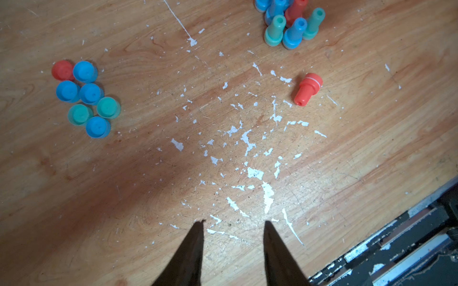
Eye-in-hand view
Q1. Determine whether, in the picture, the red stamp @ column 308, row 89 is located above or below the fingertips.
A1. above

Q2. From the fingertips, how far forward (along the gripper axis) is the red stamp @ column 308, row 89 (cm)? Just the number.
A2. 16.1

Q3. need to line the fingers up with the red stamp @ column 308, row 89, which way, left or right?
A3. right

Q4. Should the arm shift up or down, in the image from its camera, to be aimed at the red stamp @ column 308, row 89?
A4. up

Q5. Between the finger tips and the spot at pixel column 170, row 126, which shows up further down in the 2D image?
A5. the finger tips

